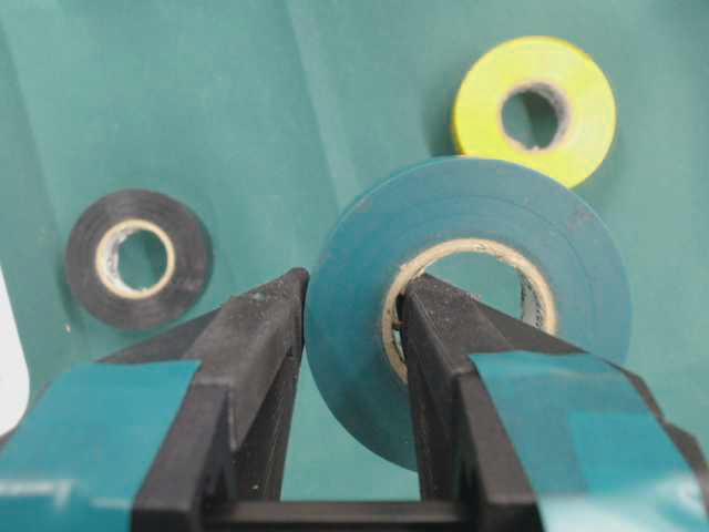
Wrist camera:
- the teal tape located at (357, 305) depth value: 0.14 metres
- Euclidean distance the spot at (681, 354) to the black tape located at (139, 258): 0.27 metres
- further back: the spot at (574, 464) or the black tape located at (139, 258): the black tape located at (139, 258)
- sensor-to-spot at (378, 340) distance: 0.14 metres
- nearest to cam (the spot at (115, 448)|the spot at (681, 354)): the spot at (115, 448)
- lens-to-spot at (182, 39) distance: 0.35 metres
